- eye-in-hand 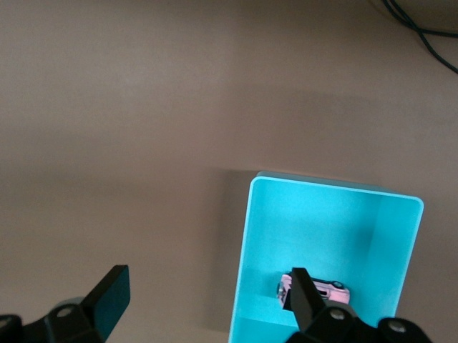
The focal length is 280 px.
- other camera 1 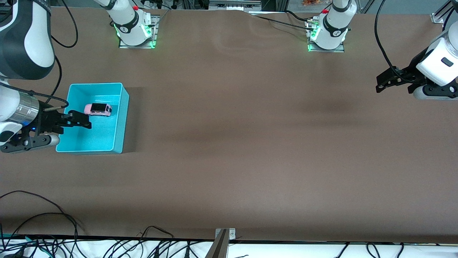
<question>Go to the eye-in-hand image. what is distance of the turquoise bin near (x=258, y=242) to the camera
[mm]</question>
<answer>Roughly 515 millimeters.</answer>
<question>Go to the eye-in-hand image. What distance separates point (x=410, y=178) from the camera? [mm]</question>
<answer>Roughly 470 millimeters.</answer>
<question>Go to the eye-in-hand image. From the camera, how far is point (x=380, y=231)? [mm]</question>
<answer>Roughly 462 millimeters.</answer>
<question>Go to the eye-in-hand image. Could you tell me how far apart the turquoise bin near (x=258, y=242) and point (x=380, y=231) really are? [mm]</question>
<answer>Roughly 211 millimeters.</answer>
